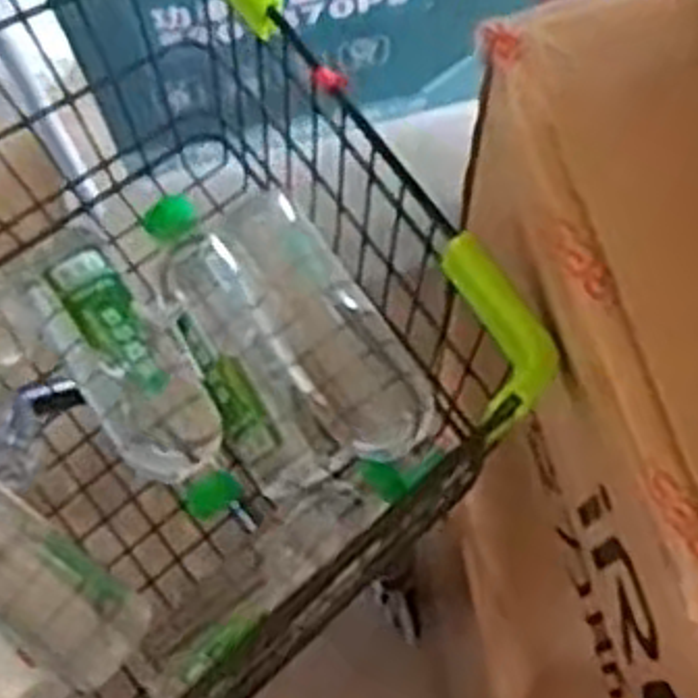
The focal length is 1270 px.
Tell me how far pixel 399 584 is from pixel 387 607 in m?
0.03

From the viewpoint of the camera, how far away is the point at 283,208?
76.5 cm

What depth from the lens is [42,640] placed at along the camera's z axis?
80.4cm

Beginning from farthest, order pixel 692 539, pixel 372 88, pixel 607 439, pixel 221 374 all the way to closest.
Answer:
pixel 372 88 > pixel 221 374 > pixel 607 439 > pixel 692 539

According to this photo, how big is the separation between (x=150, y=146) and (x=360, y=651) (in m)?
0.58

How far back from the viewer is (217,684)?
2.634 ft

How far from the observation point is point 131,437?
2.744 feet

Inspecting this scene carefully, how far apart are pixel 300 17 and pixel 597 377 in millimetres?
602

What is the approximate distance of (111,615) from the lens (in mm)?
804

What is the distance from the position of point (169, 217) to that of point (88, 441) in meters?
0.16

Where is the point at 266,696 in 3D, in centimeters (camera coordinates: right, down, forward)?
(-7.9, 33.2, 119.5)

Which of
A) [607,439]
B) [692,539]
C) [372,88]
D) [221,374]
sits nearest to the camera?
[692,539]

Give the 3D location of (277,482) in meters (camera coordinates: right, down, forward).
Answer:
(-0.045, 0.084, 0.788)

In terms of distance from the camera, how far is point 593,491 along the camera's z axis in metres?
0.59

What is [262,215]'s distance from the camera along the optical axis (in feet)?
2.54

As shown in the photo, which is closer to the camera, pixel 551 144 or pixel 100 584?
pixel 551 144

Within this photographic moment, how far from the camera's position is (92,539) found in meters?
0.83

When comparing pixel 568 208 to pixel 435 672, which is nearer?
pixel 568 208

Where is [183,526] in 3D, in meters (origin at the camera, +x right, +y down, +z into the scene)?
(-0.107, 0.115, 0.822)

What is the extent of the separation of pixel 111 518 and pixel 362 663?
44.1 cm

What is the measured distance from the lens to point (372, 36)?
1.11 meters

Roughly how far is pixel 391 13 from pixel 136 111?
38.3cm
